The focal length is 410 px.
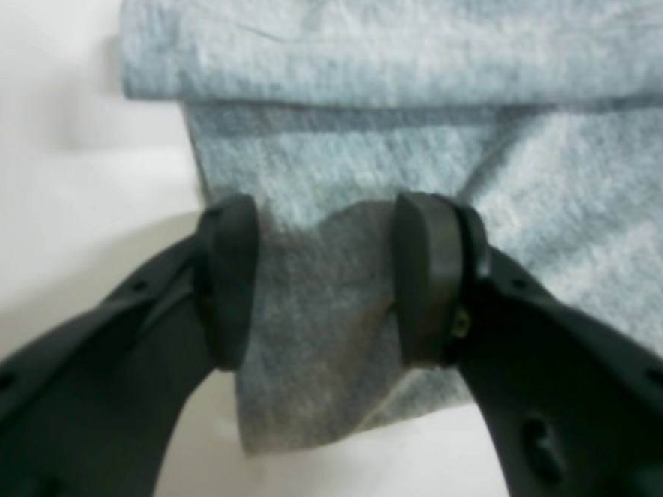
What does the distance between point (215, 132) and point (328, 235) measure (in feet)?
0.153

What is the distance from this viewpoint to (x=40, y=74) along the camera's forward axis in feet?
0.454

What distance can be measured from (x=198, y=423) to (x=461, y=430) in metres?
0.086

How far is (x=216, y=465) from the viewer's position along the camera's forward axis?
135 mm

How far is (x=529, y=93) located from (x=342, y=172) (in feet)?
0.203

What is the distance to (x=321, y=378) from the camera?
0.387 ft

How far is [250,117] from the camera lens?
0.119 metres

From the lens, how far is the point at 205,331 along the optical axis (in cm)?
9.3

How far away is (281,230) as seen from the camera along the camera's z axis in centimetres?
11.6

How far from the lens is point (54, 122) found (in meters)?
0.138

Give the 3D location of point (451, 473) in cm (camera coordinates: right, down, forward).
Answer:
(3.8, 7.0, 12.7)

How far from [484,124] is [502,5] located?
4.0cm

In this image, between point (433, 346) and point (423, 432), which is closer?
point (433, 346)

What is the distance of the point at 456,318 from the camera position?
8.8 centimetres

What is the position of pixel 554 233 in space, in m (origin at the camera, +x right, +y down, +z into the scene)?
(0.064, -0.004, 0.116)

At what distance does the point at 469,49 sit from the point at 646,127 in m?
0.062

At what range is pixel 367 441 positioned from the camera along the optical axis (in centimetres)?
12.6

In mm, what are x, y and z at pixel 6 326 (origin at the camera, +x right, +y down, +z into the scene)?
(-113, 27, 142)

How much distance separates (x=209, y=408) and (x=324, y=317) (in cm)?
5.5
